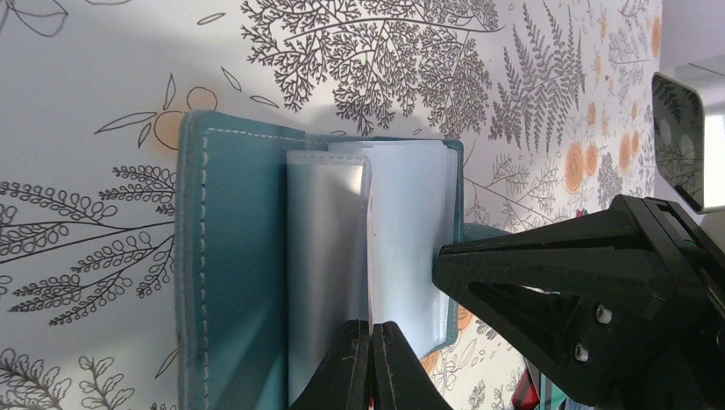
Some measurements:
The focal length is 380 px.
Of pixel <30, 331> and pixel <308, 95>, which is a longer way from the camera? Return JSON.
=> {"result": "pixel <308, 95>"}
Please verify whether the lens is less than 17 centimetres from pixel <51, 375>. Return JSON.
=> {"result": true}
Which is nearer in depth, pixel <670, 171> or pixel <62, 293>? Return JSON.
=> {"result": "pixel <62, 293>"}
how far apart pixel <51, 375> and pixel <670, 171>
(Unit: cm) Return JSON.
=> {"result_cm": 20.2}
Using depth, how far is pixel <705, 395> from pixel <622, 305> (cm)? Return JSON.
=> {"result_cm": 3.3}
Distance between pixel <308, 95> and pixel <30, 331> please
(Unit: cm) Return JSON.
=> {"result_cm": 9.8}
